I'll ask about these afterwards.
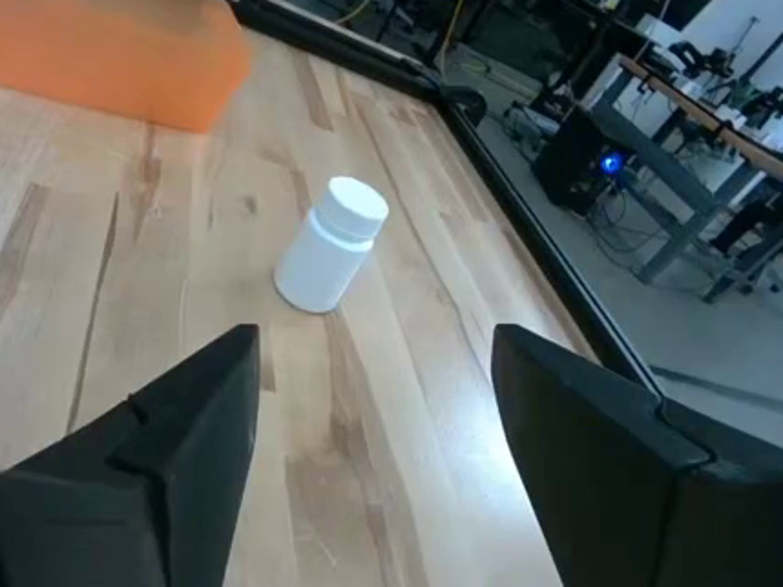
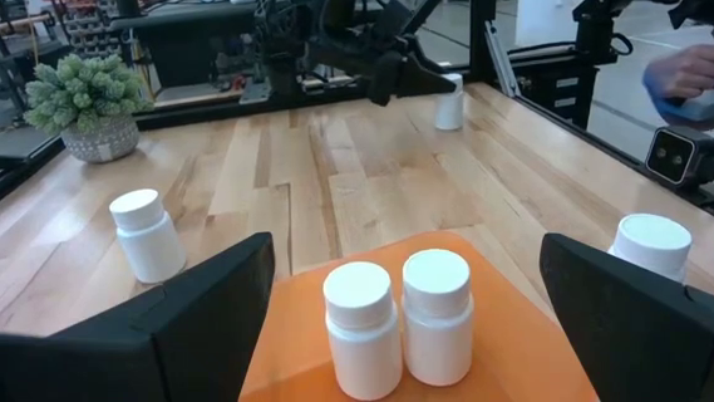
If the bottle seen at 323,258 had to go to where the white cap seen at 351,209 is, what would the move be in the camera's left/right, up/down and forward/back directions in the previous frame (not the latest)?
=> 1.4cm right / 2.5cm up / 1.5cm back
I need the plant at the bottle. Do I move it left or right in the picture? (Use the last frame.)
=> right
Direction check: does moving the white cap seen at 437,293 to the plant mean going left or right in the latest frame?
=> left
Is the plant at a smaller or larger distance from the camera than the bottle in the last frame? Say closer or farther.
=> farther
